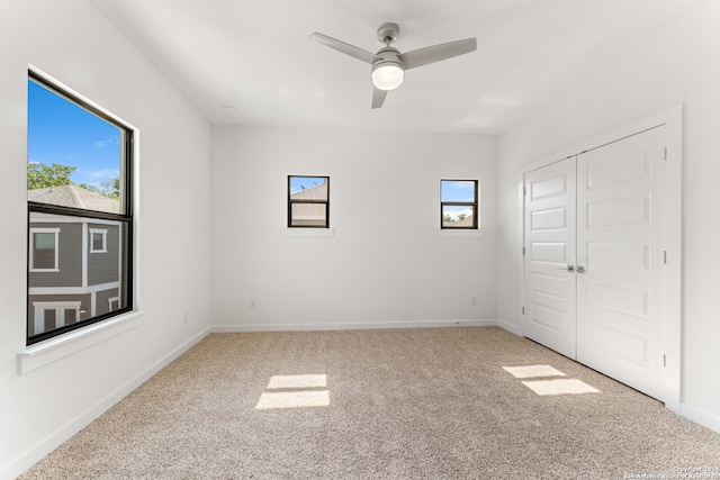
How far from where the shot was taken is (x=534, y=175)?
394 cm

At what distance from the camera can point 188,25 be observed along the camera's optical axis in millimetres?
2369

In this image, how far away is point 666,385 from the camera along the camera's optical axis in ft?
7.83

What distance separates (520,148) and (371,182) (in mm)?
2006

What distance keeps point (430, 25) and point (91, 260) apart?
2959 millimetres

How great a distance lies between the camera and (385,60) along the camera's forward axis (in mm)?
2201

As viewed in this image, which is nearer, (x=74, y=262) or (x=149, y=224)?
(x=74, y=262)

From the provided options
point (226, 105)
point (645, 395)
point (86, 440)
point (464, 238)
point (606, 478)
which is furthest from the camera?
point (464, 238)

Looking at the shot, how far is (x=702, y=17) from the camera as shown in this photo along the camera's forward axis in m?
2.17

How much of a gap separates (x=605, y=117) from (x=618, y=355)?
213 cm

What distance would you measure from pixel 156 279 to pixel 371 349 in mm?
2323

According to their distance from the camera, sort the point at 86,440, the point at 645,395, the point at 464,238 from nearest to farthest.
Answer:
the point at 86,440, the point at 645,395, the point at 464,238

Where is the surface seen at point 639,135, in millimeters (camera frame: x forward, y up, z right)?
(2615, 847, 2263)

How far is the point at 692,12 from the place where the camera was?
2215 millimetres

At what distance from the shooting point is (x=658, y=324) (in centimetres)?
246

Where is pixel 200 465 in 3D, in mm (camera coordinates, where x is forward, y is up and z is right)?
(1745, -1221, -860)

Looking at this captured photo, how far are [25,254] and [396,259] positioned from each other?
372 cm

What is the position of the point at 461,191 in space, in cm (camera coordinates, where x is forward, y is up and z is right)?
(482, 72, 152)

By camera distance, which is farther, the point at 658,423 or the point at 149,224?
the point at 149,224

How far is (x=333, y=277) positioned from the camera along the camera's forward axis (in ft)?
14.9

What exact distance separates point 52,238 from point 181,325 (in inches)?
72.7

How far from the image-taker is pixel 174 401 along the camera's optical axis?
2.46 meters

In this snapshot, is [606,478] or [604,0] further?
[604,0]
